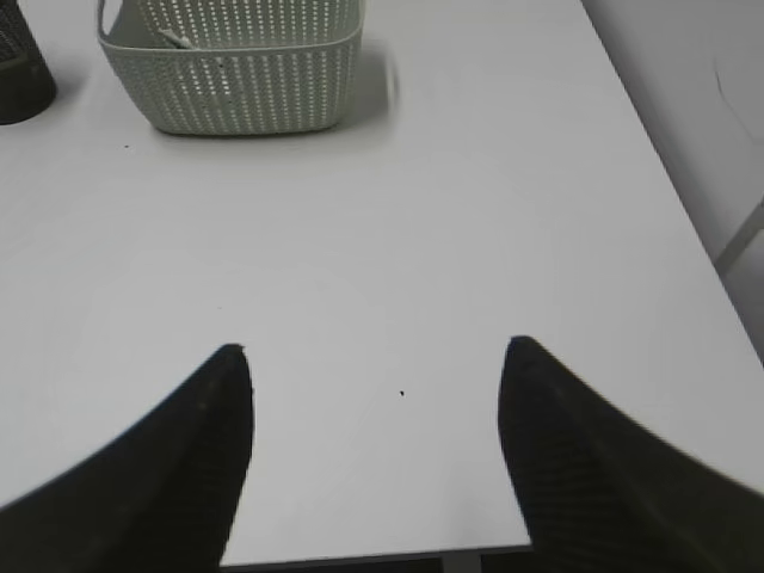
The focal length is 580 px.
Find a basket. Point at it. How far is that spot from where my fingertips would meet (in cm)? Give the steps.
Where the fingertips would meet: at (378, 387), depth ≈ 12.1 cm
Basket: at (239, 66), depth ≈ 43.5 cm
Ahead = object depth - fingertip depth = 43.5 - 12.1 = 31.4 cm
Right of the fingertips ≈ -10.6 cm
Down from the fingertips ≈ -17.2 cm
Distance = √(ahead² + right² + down²) = √(31.4² + (-10.6)² + (-17.2)²) = 37.3 cm
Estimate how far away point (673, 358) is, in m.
0.37
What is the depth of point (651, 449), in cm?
8.0
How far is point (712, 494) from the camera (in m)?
0.07
